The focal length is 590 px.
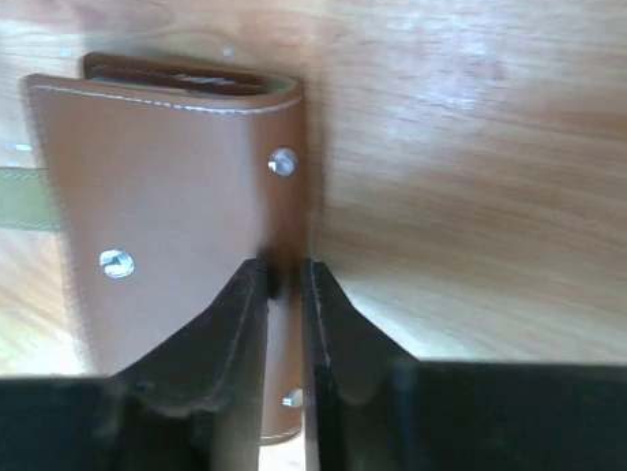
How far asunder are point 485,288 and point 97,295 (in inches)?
4.41

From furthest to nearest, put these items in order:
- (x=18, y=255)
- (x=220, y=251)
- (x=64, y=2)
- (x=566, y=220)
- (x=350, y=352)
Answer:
(x=18, y=255) > (x=64, y=2) > (x=220, y=251) > (x=566, y=220) > (x=350, y=352)

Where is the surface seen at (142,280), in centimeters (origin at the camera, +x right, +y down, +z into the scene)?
(-4.9, 1.3, 16.4)

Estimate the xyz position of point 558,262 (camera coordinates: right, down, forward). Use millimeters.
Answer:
(48, 5, 119)

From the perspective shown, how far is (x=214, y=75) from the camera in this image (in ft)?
0.477

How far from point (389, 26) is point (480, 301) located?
2.45 inches

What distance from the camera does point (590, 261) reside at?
115mm

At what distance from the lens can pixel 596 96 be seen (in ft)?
0.335

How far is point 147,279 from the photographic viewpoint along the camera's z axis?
0.163 m

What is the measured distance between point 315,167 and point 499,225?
0.045m

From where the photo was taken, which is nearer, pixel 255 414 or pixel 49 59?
pixel 255 414

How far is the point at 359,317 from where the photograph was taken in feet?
0.340

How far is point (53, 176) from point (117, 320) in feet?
0.155

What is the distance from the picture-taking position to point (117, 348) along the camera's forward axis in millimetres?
182

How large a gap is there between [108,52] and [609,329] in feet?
0.481

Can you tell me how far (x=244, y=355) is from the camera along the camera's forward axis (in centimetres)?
9.2

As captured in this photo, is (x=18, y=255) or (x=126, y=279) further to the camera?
(x=18, y=255)

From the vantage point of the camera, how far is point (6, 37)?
19.3cm

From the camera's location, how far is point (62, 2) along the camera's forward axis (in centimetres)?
16.9

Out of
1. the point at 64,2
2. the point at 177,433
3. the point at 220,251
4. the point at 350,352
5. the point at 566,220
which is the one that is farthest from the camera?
the point at 64,2

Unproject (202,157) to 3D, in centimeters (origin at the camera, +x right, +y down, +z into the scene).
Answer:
(-2.6, -1.8, 13.6)

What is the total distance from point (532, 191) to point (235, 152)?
0.063 meters

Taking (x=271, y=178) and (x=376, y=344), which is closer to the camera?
(x=376, y=344)
